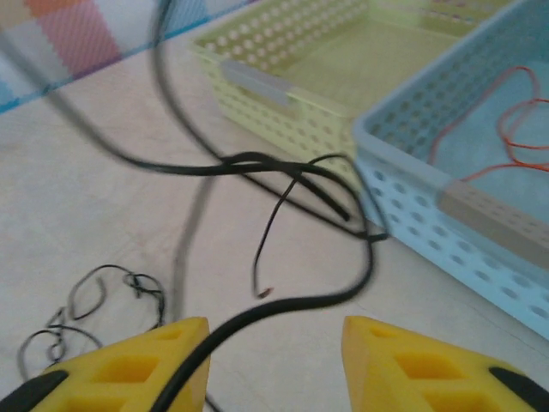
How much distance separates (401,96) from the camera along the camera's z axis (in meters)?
0.21

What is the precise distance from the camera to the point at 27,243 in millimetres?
297

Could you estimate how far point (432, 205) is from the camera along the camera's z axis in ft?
0.58

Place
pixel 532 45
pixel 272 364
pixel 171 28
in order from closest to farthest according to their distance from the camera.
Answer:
pixel 272 364, pixel 532 45, pixel 171 28

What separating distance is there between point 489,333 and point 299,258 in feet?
0.40

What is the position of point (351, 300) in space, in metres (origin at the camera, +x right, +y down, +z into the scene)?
(0.052, 0.060, 0.216)

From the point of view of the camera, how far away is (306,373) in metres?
0.19

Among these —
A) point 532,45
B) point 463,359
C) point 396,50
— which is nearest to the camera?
point 463,359

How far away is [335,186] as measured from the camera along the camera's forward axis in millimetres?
279

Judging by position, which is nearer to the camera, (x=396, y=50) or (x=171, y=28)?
(x=396, y=50)

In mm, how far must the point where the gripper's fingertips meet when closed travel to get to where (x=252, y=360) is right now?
125

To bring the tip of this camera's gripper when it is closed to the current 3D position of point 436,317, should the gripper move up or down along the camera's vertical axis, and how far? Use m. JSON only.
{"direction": "down", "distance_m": 0.031}

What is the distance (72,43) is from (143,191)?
36.6 centimetres

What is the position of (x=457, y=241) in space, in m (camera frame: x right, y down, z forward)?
(0.102, 0.019, 0.183)

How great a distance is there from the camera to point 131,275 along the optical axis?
25.3cm

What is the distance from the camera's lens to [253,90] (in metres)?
0.26

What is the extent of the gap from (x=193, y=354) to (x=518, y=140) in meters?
0.31

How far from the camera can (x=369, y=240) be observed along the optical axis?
0.23 m

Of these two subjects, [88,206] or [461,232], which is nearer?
[461,232]

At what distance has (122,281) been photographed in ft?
0.84

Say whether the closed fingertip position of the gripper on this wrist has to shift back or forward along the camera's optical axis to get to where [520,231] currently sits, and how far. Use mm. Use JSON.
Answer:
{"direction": "forward", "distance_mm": 43}

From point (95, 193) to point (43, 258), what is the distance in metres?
0.07

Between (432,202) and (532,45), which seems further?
(532,45)

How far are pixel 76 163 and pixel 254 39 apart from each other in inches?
9.19

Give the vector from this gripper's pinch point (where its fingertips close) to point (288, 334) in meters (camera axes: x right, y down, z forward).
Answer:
(0.010, 0.044, 0.116)

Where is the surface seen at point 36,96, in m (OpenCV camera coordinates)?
(-0.373, -0.176, 0.532)

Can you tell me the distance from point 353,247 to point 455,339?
3.23 inches
